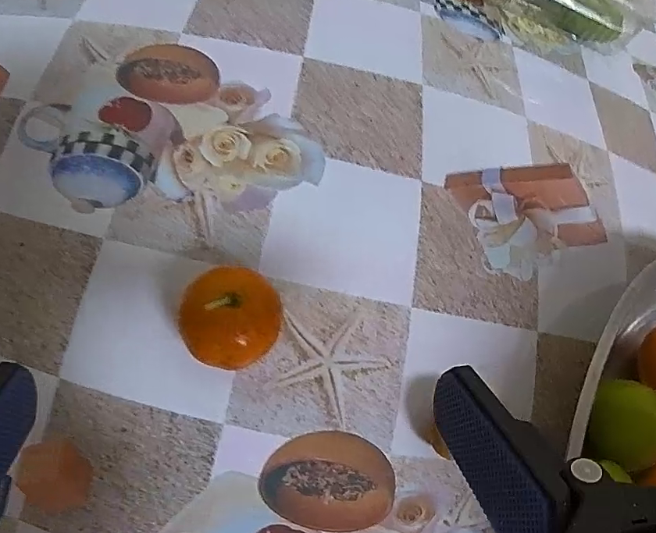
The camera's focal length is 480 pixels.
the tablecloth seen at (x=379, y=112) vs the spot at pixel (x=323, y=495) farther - the tablecloth seen at (x=379, y=112)
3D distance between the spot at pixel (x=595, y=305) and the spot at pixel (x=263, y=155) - 184 millimetres
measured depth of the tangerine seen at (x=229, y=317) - 156 millimetres
